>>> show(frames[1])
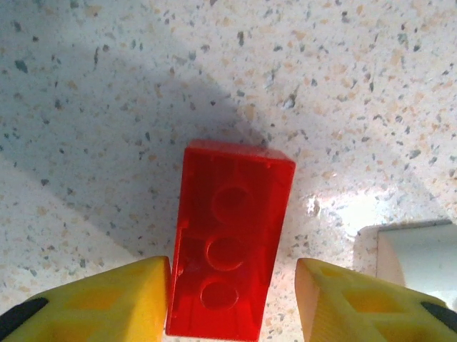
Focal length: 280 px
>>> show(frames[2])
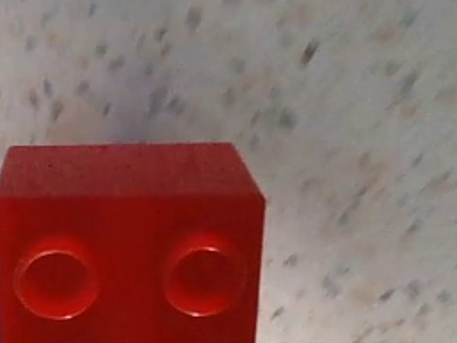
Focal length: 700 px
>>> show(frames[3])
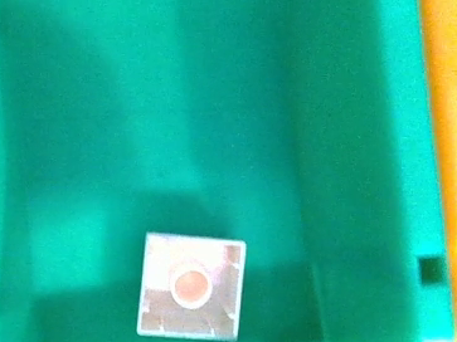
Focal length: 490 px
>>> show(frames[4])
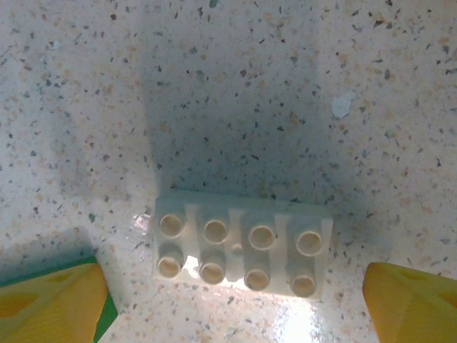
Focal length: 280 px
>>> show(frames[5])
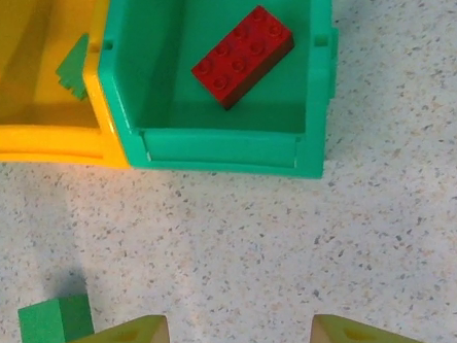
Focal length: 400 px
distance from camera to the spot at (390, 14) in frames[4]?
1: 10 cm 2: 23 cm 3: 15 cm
1: 10 cm
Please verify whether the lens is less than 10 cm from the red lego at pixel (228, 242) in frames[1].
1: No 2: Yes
2: Yes
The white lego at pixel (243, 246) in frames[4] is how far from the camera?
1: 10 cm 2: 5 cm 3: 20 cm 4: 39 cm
1: 10 cm
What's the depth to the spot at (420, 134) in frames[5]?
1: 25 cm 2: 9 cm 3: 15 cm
1: 25 cm
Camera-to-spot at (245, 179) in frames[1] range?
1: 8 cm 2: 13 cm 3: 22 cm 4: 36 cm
1: 8 cm
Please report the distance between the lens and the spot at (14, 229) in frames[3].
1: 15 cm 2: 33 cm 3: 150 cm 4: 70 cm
1: 15 cm
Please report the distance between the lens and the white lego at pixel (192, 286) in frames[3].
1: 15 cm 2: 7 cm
1: 15 cm
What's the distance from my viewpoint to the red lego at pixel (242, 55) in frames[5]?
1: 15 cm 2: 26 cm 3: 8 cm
2: 26 cm
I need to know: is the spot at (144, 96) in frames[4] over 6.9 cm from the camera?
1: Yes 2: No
1: Yes
